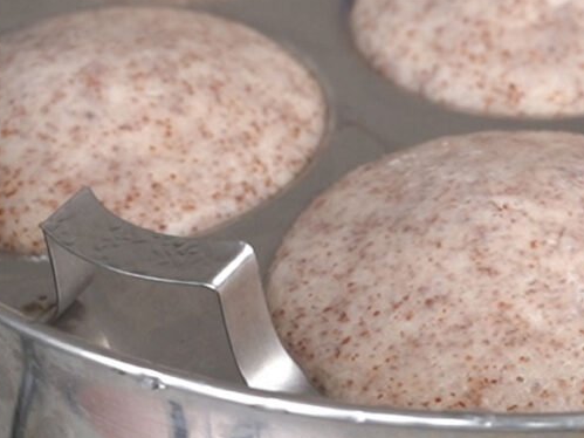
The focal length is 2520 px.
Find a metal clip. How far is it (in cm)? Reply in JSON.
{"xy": [171, 269], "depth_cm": 36.0}
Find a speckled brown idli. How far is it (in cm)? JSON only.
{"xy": [510, 278], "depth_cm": 40.1}
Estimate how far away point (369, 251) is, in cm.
41.2
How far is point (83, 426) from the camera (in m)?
0.363
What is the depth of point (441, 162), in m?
0.432
